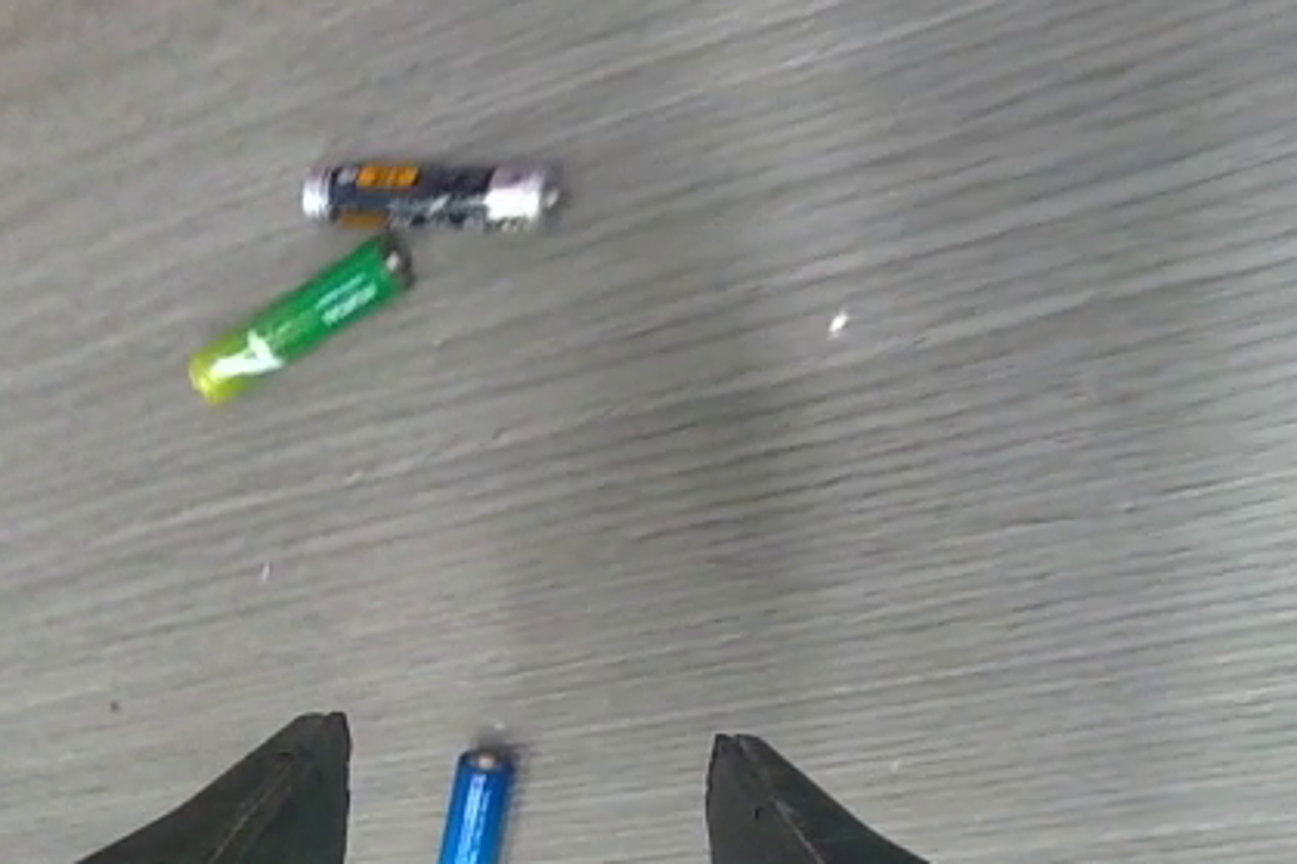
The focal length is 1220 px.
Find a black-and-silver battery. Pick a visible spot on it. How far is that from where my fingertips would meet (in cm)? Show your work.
Where the fingertips would meet: at (523, 758), depth ≈ 14.9 cm
Black-and-silver battery: at (373, 193), depth ≈ 19.8 cm
Forward = object depth − fingertip depth = 19.8 − 14.9 = 4.9 cm
Right of the fingertips ≈ -2.6 cm
Down from the fingertips ≈ -8.6 cm
Distance = √(forward² + right² + down²) = √(4.9² + (-2.6)² + (-8.6)²) = 10.2 cm
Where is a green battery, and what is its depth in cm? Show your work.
Pixel: (373, 274)
Opposite edges: (200, 388), (404, 253)
Size in the image = √((404 − 200)² + (388 − 253)²) = 245 px
Real size ≈ 4.4 cm
Distance from the camera = focal length × real size ÷ size in the image = 1220 × 4.4 ÷ 245 = 21.9 cm
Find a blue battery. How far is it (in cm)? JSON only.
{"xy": [484, 785], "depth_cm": 21.6}
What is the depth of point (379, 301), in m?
0.204
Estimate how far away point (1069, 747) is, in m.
0.193
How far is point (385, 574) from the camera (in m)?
0.221
